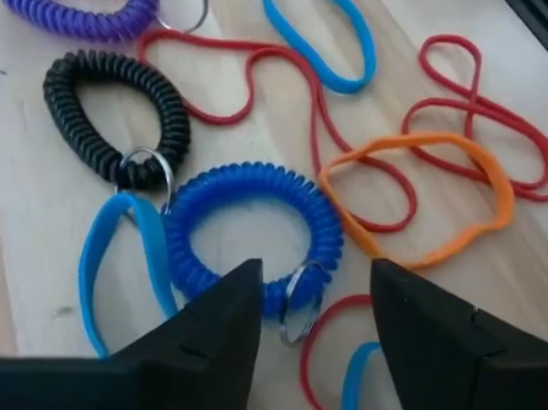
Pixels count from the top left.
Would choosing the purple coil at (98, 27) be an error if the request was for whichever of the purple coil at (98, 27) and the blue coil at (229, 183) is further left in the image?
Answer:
no
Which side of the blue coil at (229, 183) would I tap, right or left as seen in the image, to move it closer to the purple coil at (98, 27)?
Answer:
right
